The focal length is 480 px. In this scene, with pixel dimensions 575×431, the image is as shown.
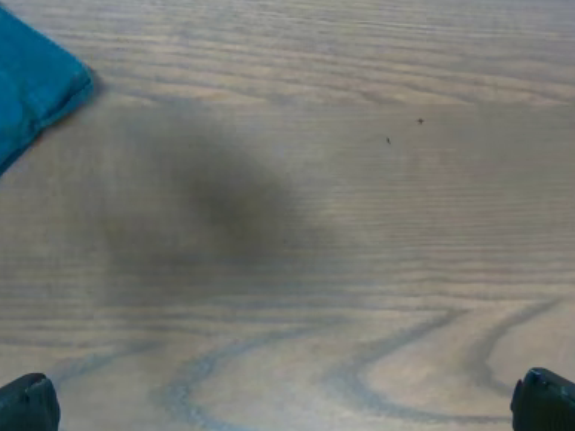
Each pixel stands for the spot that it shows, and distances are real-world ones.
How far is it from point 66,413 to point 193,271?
0.376ft

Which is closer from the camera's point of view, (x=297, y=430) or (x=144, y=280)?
(x=297, y=430)

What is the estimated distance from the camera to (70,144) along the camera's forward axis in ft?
1.147

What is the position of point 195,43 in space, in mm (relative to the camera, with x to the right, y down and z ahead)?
(-77, -143, 405)

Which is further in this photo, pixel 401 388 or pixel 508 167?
pixel 508 167

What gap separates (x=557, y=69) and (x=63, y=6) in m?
0.454

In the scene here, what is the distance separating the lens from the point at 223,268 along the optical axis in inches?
13.12

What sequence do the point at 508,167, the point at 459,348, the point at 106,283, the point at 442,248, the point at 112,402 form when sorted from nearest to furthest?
the point at 112,402, the point at 106,283, the point at 459,348, the point at 442,248, the point at 508,167

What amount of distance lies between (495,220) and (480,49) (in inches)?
7.01

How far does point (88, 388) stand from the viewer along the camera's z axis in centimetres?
28.9

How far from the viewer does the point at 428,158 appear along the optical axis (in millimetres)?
400

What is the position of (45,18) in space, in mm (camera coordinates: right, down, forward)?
(-196, -159, 390)

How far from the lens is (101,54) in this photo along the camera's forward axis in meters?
0.385

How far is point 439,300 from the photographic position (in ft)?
1.153

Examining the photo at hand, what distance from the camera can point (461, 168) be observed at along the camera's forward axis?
0.401 m

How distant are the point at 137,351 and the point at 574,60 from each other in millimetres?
482

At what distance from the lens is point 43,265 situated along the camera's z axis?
12.31 inches

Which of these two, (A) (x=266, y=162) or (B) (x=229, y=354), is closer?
(B) (x=229, y=354)

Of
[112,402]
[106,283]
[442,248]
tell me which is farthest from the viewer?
[442,248]

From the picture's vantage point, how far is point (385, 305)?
34.3 cm

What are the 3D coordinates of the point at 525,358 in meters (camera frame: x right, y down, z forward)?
(0.172, 0.104, 0.344)

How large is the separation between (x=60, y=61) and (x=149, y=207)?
11.0 cm

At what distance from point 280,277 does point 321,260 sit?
3.3cm
